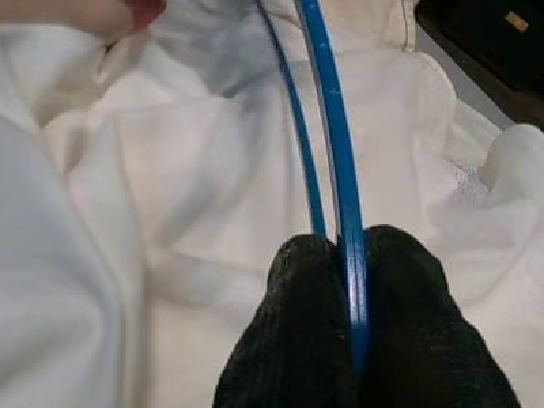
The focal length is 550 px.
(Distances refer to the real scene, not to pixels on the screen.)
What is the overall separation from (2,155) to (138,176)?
3.7 centimetres

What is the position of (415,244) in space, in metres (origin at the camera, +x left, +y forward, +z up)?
(-0.023, 0.088, -0.007)

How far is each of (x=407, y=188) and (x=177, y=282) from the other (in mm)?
135

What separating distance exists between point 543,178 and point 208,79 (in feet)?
0.642

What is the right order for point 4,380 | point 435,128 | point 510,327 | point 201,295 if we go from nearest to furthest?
point 4,380
point 201,295
point 510,327
point 435,128

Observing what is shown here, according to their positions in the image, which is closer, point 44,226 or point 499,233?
point 44,226

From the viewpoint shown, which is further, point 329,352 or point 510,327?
point 510,327

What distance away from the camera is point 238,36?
267mm

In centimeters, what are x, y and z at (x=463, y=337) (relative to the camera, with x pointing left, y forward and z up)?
(-2.4, 6.8, -1.7)

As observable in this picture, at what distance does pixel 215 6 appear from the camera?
277 mm

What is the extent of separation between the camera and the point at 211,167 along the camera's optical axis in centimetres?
18.0

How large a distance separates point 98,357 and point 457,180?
208 millimetres

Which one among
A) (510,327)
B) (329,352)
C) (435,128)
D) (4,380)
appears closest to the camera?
(329,352)

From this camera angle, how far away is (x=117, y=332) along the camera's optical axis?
128 mm

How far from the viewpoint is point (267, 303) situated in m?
0.076

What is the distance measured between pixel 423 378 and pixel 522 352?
0.171 m

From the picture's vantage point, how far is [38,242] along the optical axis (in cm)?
12.9

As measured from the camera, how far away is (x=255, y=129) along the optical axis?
0.201m

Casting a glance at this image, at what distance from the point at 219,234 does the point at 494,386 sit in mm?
114

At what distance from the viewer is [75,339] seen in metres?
0.120

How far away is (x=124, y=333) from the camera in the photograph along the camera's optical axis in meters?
0.129

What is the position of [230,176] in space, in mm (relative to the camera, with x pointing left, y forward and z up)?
(14, 183, 9)

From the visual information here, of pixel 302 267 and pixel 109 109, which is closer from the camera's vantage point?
pixel 302 267
